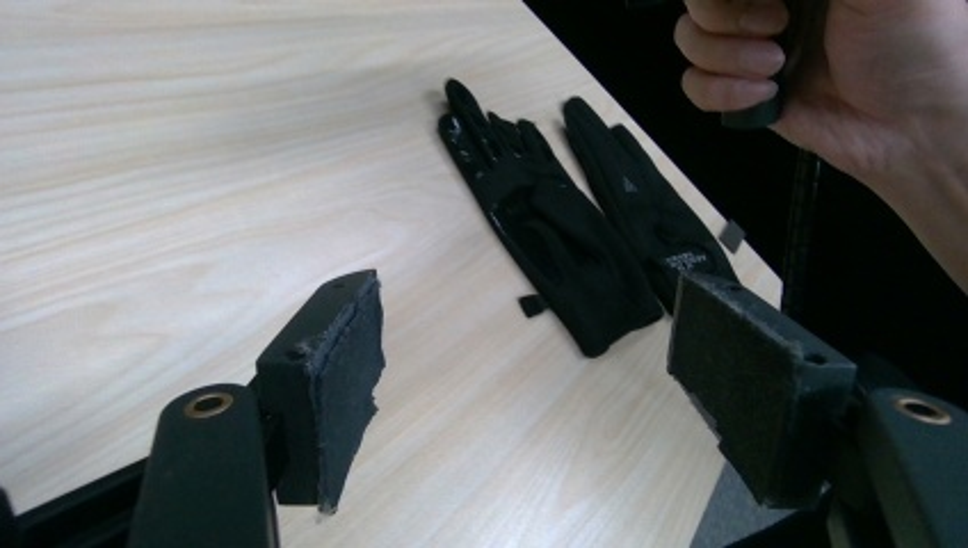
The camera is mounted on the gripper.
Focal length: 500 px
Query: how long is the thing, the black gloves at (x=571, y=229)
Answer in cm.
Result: 21.0 cm
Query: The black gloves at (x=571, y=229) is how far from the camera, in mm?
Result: 338 mm
